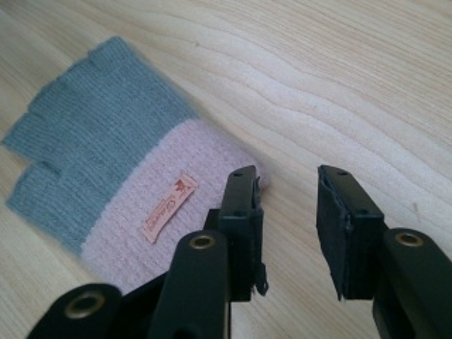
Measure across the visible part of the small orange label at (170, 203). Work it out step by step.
Physical span ~ 3.2 cm
Edges: (145, 236), (191, 177)
Apparent span = sqrt((191 - 145)**2 + (236 - 177)**2) = 75 px
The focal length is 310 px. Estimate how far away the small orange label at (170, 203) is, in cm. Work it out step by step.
Distance = focal length * physical span / apparent span = 310 * 3.2 / 75 = 13.2 cm
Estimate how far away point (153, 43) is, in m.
0.210
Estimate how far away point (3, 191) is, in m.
0.189
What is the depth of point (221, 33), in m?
0.205
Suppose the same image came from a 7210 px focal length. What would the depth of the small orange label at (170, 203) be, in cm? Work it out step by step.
Distance = focal length * physical span / apparent span = 7210 * 3.2 / 75 = 307.6 cm
